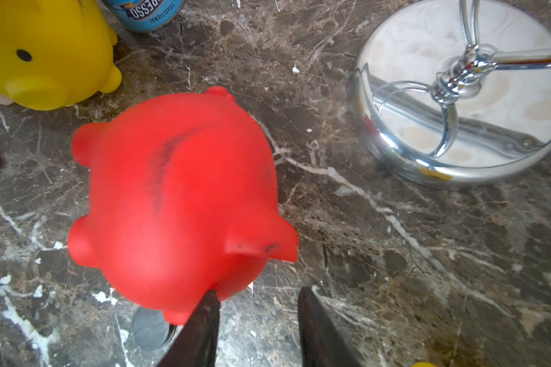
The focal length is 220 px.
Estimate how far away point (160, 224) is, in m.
0.088
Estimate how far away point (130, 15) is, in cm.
21.8
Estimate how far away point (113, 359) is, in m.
0.177
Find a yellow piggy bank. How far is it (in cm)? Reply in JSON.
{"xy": [33, 38], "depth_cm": 15.4}
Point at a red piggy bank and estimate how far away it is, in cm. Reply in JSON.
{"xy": [182, 230], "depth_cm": 8.8}
